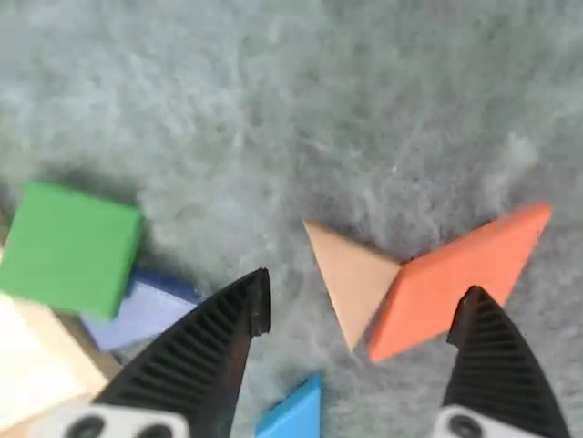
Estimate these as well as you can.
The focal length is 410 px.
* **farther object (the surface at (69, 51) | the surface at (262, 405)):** The surface at (262, 405)
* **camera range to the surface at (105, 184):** 13.8 cm
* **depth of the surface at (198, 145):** 13.1 cm
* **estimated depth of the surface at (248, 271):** 14.4 cm
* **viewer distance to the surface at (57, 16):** 12.1 cm
